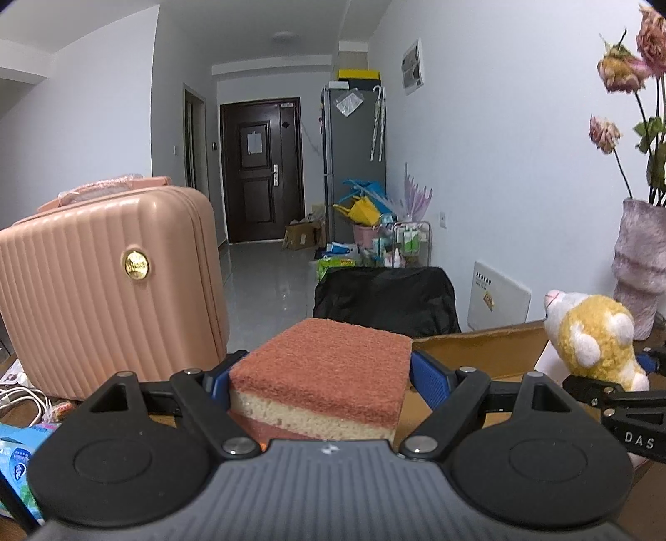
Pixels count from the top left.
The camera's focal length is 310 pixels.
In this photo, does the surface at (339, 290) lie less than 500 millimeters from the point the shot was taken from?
no
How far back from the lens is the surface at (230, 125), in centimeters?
around 394.0 centimeters
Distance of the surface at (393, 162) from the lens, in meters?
around 2.471 meters
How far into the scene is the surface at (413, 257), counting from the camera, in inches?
around 72.6 inches
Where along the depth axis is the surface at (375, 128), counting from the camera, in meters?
around 2.577 meters
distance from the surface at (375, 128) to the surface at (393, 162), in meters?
around 0.415 meters
